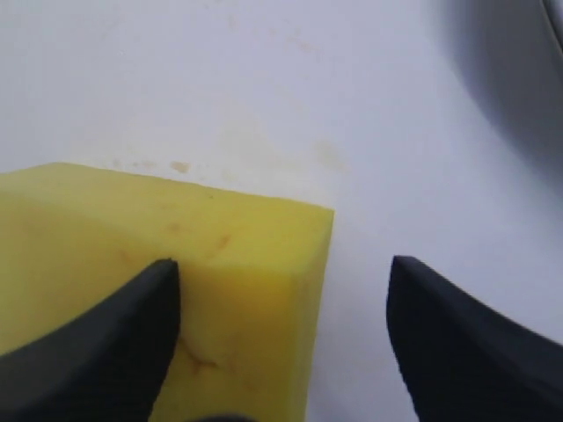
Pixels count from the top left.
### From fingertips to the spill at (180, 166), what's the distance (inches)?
Close to 3.4 in.

